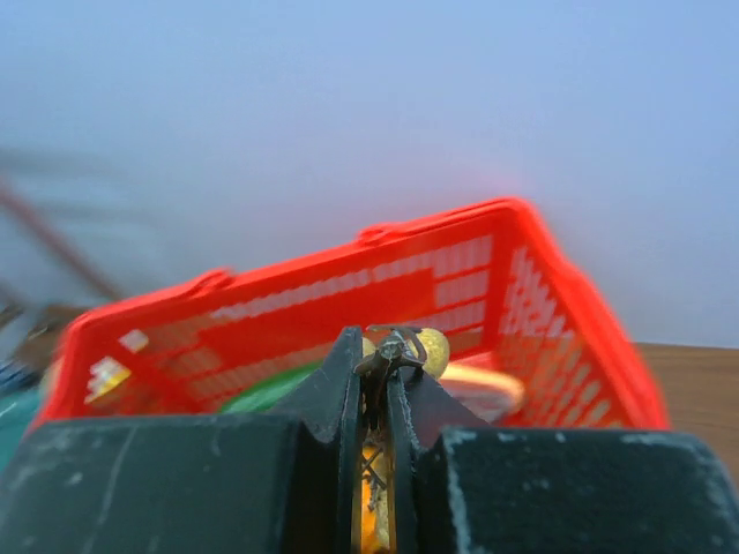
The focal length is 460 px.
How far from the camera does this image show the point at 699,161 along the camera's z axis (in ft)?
1.15

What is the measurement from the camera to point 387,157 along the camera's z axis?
0.41 metres

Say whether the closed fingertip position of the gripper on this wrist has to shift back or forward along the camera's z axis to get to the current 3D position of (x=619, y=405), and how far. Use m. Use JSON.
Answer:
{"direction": "forward", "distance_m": 0.148}

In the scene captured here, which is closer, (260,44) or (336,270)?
(260,44)

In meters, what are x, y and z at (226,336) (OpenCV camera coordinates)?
(-0.156, 0.054, 0.465)

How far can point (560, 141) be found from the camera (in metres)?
0.36

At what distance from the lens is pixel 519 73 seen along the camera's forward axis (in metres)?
0.32

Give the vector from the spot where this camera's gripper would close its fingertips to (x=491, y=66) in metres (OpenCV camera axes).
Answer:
(0.081, -0.172, 0.170)

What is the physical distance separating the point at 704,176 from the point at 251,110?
0.38m

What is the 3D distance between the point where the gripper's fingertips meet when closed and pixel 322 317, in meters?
0.34

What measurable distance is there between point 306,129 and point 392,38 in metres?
0.11

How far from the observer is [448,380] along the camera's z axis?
0.51 m

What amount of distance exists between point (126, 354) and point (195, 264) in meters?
0.20

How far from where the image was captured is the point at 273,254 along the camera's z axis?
0.56 meters

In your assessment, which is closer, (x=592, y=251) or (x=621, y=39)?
(x=621, y=39)

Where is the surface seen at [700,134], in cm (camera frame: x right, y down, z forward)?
(23.8, -11.1, 33.2)

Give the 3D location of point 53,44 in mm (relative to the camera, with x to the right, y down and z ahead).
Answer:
(-268, -198, 370)

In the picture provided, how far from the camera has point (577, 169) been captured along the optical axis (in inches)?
14.86

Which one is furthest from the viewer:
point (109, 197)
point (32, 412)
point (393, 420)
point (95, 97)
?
point (32, 412)

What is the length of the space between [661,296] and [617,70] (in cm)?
28.6

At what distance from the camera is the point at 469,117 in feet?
1.17

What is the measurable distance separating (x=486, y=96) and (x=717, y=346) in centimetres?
45.6

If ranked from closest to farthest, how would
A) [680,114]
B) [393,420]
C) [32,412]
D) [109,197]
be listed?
[393,420] → [680,114] → [109,197] → [32,412]

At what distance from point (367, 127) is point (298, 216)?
0.15 metres

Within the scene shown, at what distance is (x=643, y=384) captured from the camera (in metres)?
0.29

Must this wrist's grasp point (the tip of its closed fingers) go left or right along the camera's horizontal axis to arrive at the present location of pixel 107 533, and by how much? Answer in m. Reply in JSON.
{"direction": "left", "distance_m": 0.016}
